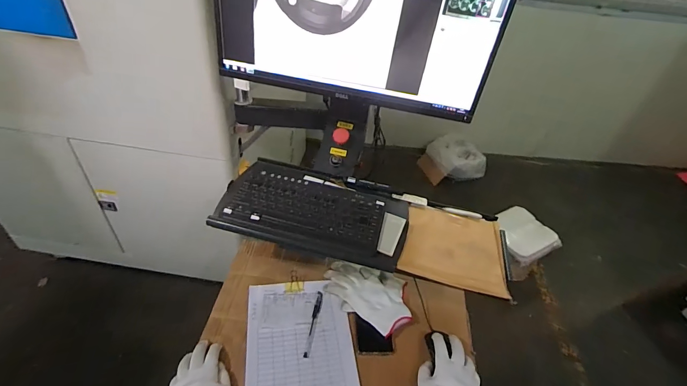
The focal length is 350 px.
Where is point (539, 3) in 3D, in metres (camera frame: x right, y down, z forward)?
(1.136, -1.097, 2.017)

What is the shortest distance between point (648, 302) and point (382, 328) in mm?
1479

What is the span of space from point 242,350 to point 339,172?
43.9cm

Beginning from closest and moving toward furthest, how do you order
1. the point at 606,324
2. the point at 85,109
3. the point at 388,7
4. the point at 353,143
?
the point at 388,7, the point at 353,143, the point at 85,109, the point at 606,324

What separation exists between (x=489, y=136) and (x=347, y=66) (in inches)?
69.34

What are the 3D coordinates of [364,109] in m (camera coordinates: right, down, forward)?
(0.053, -0.208, 0.866)

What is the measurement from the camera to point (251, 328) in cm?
72.0

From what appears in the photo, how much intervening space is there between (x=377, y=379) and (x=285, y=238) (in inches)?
12.70

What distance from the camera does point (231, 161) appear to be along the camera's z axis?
1.018 metres

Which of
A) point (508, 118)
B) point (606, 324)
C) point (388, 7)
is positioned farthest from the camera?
point (508, 118)

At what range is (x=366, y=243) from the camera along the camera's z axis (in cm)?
66.6

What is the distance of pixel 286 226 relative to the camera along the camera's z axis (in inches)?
27.23

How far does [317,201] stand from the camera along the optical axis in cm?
73.2

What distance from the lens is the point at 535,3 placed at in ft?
6.640

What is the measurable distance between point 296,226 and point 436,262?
281 millimetres

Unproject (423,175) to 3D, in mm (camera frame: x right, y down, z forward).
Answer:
(503, -108, 2189)

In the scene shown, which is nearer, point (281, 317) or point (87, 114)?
point (281, 317)

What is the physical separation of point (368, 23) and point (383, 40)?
4.0 cm

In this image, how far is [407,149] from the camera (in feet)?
7.674

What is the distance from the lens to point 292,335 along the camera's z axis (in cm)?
71.9

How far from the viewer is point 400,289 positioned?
79.2cm

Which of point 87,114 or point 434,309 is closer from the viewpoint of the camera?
point 434,309

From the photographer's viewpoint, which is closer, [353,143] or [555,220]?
[353,143]
